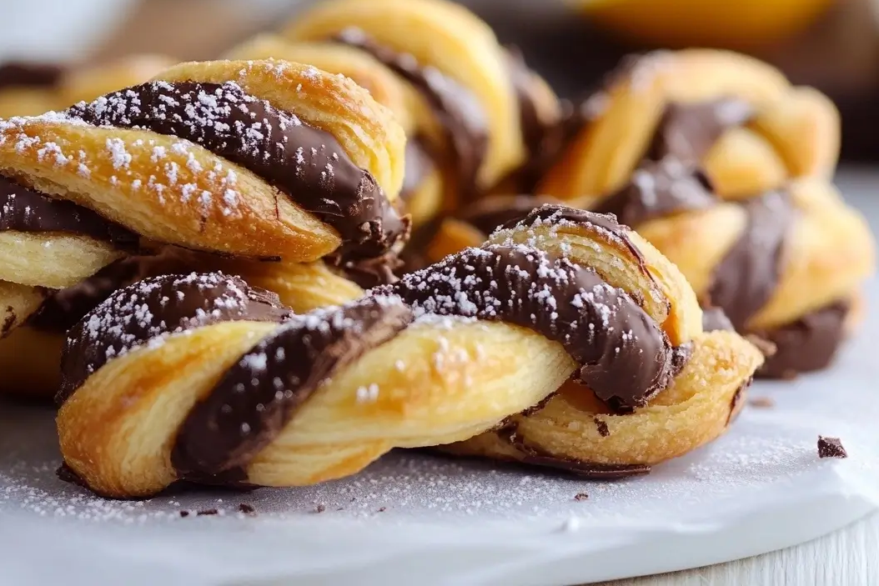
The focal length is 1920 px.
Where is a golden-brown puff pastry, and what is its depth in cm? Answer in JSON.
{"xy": [379, 363], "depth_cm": 29.7}
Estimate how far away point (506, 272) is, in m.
0.309
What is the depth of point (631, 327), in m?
0.306
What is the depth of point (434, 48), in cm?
39.9
